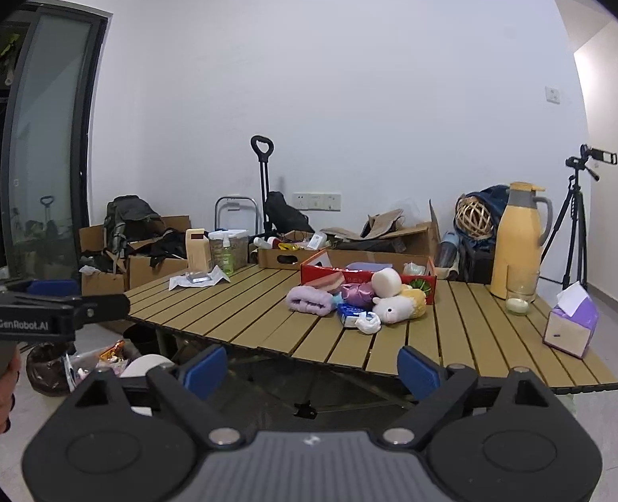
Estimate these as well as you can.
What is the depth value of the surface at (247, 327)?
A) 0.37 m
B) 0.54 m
B
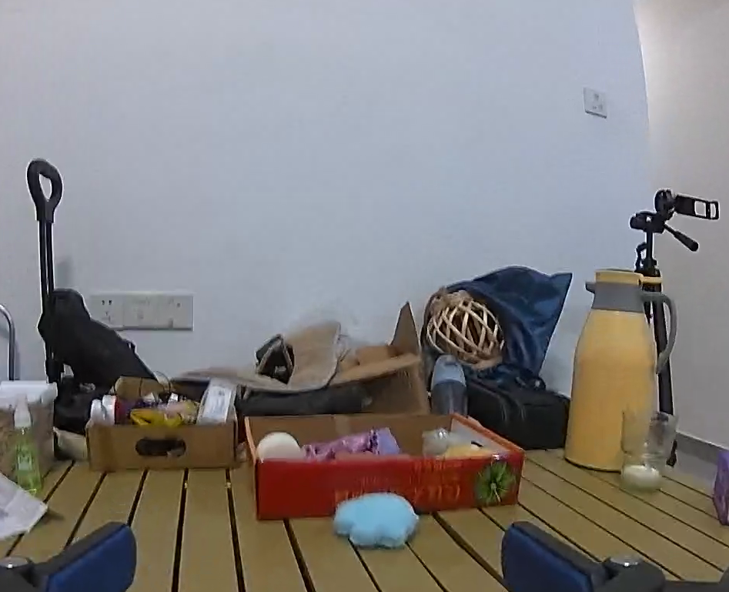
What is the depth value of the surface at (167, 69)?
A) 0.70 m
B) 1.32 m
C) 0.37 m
B
